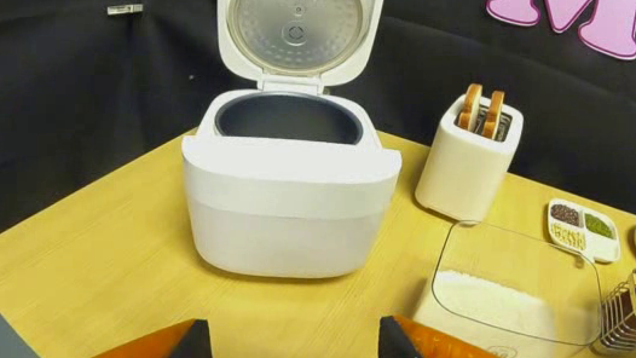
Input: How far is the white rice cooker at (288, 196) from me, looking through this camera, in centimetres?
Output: That's 35.3 cm.
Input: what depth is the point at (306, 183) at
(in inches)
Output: The point at (306, 183) sits about 13.6 in away.
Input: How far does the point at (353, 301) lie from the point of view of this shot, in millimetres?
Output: The point at (353, 301) sits about 446 mm away.
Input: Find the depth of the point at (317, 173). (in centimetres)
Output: Looks like 34.9 cm.
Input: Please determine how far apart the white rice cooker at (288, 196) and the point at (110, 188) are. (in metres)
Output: Looks like 0.382 m.
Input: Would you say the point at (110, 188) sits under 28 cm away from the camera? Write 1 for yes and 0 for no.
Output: 0
